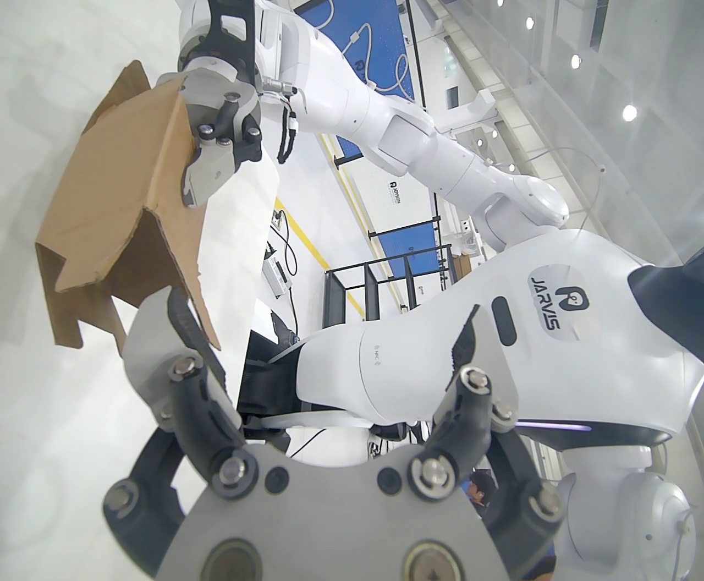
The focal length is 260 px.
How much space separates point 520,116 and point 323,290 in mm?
4677

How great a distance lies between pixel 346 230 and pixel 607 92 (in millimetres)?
3617

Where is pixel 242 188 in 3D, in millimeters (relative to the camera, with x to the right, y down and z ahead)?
(-189, -215, 526)

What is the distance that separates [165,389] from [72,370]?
0.236m

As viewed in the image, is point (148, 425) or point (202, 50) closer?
point (202, 50)

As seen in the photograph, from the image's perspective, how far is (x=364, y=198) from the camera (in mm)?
3836

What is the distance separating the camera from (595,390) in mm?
264

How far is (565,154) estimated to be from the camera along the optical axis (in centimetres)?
365.5

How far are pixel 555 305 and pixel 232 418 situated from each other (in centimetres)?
36.2

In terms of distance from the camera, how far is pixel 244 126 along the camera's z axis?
0.587ft

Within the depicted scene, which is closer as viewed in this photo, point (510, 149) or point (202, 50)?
point (202, 50)

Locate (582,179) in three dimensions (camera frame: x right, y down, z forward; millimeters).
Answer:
(3511, -1657, 3513)

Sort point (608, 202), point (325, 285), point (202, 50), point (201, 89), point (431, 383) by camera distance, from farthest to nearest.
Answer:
1. point (608, 202)
2. point (325, 285)
3. point (431, 383)
4. point (202, 50)
5. point (201, 89)

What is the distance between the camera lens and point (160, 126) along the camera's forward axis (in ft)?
0.419

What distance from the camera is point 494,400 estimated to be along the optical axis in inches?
3.22

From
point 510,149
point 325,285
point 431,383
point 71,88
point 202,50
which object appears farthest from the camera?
point 510,149

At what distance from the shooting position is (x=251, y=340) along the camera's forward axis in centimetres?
84.9

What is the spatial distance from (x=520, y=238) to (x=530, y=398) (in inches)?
10.49

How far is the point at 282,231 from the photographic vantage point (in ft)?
6.025

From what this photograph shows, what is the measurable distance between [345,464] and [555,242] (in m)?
2.356

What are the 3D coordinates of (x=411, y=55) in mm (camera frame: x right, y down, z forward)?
(719, -2294, 2389)

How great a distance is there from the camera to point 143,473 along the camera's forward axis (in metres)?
0.069
